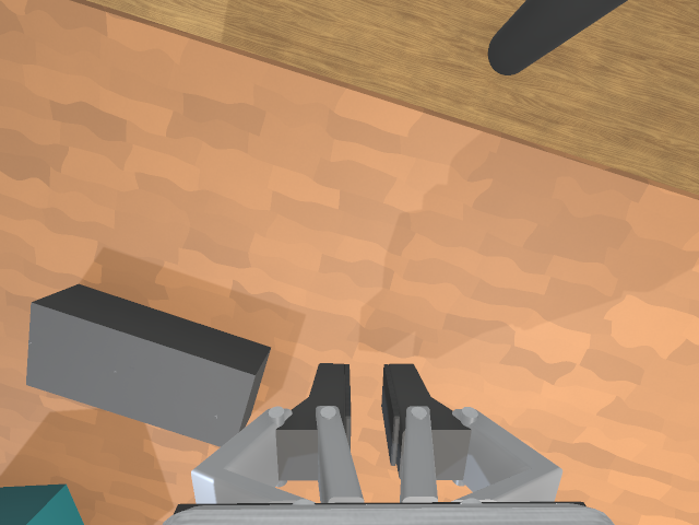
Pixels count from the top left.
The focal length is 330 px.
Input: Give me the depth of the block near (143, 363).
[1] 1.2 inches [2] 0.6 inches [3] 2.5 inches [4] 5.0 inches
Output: 4
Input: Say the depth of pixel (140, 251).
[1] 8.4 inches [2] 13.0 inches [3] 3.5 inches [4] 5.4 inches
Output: 4
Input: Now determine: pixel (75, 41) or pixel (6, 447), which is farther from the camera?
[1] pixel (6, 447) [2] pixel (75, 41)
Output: 1
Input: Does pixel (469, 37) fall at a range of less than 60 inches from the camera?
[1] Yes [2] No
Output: 1
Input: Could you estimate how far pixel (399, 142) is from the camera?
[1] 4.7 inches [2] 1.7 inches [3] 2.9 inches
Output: 1
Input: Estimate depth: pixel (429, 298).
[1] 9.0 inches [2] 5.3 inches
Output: 2
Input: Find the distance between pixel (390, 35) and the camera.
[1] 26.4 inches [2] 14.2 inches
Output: 1
